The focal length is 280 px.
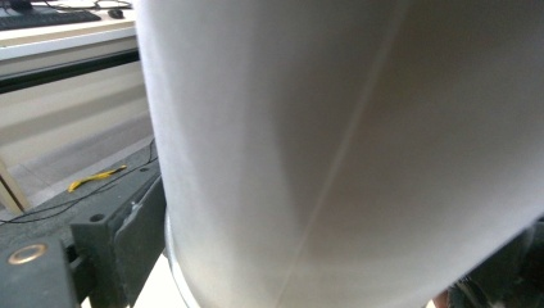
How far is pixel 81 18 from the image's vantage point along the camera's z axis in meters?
1.247

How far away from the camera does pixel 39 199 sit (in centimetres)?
130.9

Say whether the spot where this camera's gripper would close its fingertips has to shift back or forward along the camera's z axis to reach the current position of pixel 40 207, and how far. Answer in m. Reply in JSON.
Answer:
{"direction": "forward", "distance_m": 1.159}

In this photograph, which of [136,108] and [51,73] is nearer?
[51,73]

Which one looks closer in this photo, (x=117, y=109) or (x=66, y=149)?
(x=117, y=109)

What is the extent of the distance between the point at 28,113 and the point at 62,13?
49.1cm

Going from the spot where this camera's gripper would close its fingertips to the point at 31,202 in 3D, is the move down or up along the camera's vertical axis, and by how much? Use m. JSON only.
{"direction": "down", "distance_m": 0.221}

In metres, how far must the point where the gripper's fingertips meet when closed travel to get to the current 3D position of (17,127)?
1.494

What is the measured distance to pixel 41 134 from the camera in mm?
1238

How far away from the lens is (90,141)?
166.8 centimetres

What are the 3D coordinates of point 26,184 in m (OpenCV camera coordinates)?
(-1.207, 0.152, 1.359)

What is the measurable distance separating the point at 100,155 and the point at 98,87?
462 millimetres

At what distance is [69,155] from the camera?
5.146 feet

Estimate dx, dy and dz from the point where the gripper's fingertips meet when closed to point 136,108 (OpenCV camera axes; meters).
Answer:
(-0.769, -0.261, 1.450)

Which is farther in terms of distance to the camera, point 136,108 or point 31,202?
point 136,108

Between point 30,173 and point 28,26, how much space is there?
73.6cm

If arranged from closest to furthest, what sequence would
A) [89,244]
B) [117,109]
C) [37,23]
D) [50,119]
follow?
[89,244], [37,23], [50,119], [117,109]

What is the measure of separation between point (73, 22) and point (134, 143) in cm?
73.4

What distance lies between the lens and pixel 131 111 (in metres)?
1.545

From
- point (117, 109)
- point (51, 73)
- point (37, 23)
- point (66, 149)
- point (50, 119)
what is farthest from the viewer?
point (66, 149)

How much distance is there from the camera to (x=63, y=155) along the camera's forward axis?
5.109 ft

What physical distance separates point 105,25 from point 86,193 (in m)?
0.809

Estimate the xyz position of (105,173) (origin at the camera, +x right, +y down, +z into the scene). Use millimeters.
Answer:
(-894, 111, 1497)

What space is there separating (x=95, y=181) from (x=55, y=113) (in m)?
0.390

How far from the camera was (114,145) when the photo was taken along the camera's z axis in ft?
5.530

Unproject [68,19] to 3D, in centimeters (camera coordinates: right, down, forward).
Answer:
(-89.4, -59.1, 121.8)

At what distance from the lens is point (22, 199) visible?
123.8 cm
